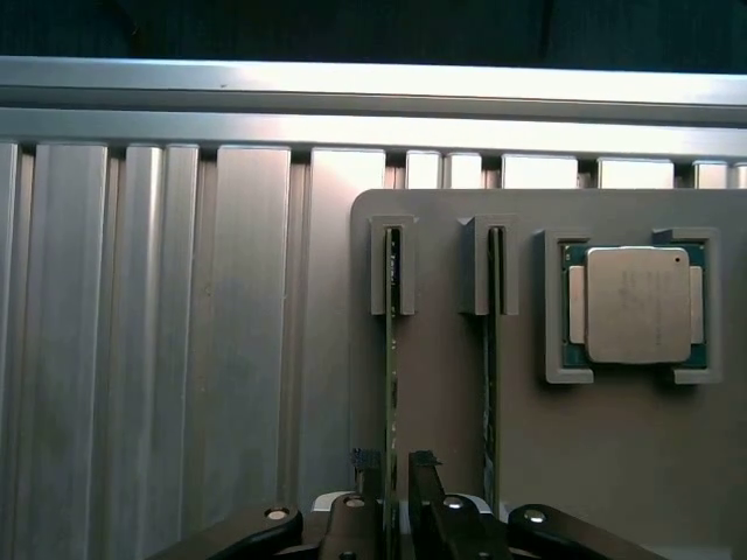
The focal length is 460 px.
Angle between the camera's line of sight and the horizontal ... 87°
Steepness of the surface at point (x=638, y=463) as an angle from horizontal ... 2°
